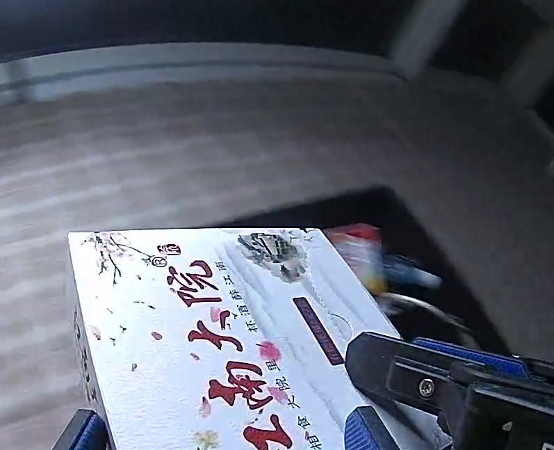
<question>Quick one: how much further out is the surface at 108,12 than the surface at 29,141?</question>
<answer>3.3 inches</answer>
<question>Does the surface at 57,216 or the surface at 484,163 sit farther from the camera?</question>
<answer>The surface at 484,163</answer>
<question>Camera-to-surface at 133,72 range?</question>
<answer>19.6 inches</answer>
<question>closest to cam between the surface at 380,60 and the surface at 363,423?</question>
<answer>The surface at 363,423</answer>
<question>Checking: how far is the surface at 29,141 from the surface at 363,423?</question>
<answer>16.3 inches</answer>
